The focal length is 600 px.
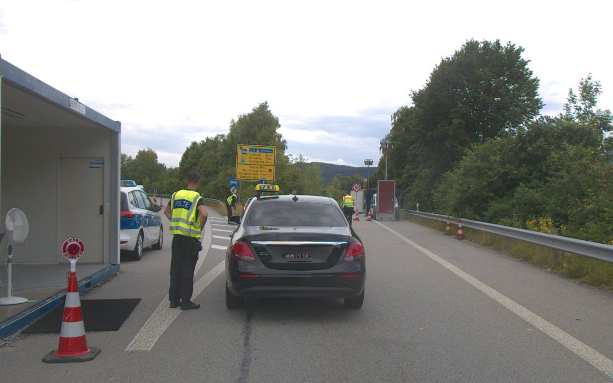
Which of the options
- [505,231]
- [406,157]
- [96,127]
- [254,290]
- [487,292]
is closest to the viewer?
[254,290]

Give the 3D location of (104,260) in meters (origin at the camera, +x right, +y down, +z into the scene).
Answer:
(-3.93, 1.29, 11.84)

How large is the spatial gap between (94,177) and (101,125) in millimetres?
1918

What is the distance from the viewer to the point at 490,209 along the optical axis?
890 inches

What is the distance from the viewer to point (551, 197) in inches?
795

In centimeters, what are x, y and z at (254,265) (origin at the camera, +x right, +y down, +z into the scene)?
(-60, 82, 700)

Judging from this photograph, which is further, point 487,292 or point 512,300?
point 487,292

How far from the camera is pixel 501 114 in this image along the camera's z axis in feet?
130

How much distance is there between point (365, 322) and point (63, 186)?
7.32m

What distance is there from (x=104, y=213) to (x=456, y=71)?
1322 inches

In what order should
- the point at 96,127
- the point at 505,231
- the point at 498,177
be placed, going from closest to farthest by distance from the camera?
the point at 96,127, the point at 505,231, the point at 498,177

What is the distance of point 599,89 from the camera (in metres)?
29.3

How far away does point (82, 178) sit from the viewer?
38.8 ft

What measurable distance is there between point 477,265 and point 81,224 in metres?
8.50

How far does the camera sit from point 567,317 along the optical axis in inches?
298

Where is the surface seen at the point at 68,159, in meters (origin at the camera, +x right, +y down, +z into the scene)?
(-4.60, -0.59, 11.79)

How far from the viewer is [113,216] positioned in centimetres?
1176

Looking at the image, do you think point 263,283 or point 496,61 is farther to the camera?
point 496,61

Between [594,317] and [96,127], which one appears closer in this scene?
[594,317]

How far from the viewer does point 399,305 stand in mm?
8343

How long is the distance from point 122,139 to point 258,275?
20.2ft

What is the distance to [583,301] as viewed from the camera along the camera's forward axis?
348 inches

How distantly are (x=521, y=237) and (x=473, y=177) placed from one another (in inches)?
342
